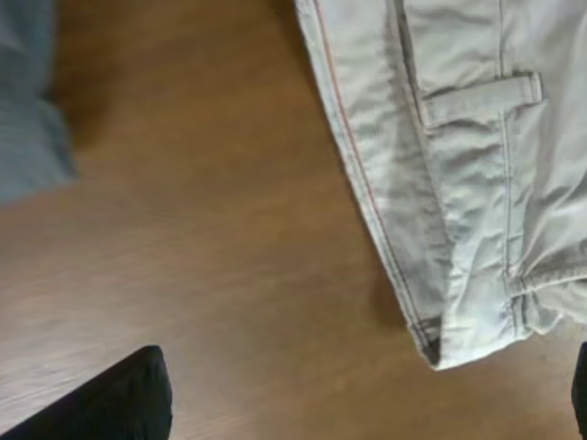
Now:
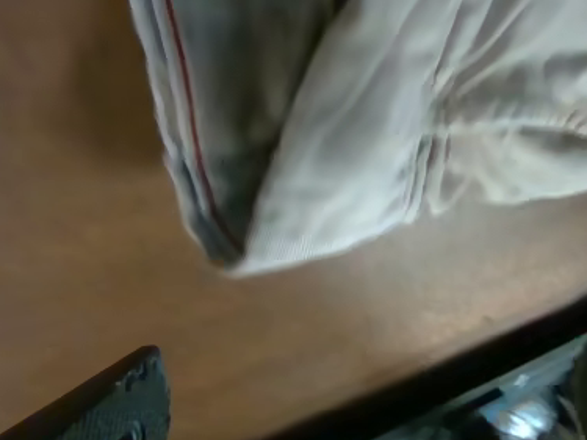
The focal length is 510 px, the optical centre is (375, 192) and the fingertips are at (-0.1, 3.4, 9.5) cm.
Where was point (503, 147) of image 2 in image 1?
[568, 292]
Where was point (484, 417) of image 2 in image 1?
out of view
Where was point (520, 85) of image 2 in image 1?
[561, 261]
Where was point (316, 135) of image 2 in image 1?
[453, 307]
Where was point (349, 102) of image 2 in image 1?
[461, 293]
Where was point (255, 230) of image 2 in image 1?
[441, 347]
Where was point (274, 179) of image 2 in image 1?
[443, 326]
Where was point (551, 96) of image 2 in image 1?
out of view
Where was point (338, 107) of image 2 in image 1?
[457, 295]
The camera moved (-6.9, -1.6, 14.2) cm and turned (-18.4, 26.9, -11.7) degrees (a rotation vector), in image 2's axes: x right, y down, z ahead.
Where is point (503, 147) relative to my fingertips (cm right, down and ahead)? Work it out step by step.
In image 1: (568, 292)
Lens distortion: small
With the camera's turn undone = (568, 292) rotated by (18.4, -26.9, 11.7) degrees = (313, 134)
Disparity in x = 313 − 503 = -190 px
Pixels from centre = 313 − 375 = -62 px
Depth = (focal length × move right − pixels from centre × move ahead) ÷ disparity = (510 × (-6.9) − (-62) × 14.2) ÷ (-190) = (-3519 − (-880.4)) ÷ (-190) = -2638.6 ÷ (-190) = 13.9 cm
Right of the camera = (x − centre x) × depth ÷ focal length = (503 − 375) × 13.9 ÷ 510 = 3.5 cm
Down from the camera = (y − centre y) × depth ÷ focal length = (147 − 192) × 13.9 ÷ 510 = -1.2 cm
Offset = (right, down, depth) − fingertips = (3.5, -1.2, 13.9) − (-0.1, 3.4, 9.5) = (3.6, -4.6, 4.4) cm
Is that point where the fingertips would close? no
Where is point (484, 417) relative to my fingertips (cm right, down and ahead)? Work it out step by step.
In image 1: out of view, so can't triangulate
Depth ≈ 29.3 cm
Right of the camera = (x − centre x) × depth ÷ focal length = (484 − 375) × 29.3 ÷ 510 = 6.3 cm
Down from the camera = (y − centre y) × depth ÷ focal length = (417 − 192) × 29.3 ÷ 510 = 12.9 cm
Offset = (right, down, depth) − fingertips = (6.3, 12.9, 29.3) − (-0.1, 3.4, 9.5) = (6.4, 9.5, 19.8) cm
Is that point where the fingertips would close? no
